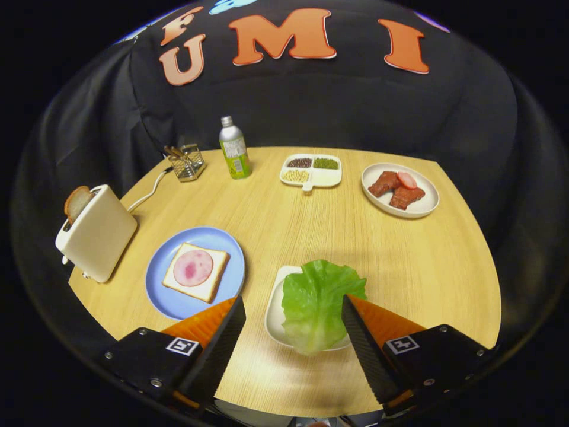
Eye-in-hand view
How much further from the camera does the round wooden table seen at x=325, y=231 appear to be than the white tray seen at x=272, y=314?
I'd say 12.0 centimetres.
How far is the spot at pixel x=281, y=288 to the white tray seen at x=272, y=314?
About 5.0 centimetres, straight-line.
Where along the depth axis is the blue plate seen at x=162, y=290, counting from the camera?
It's about 27.8 centimetres away.
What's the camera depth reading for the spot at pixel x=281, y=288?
Its depth is about 28.2 centimetres.
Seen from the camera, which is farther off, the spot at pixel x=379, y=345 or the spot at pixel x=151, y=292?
It would be the spot at pixel x=151, y=292.
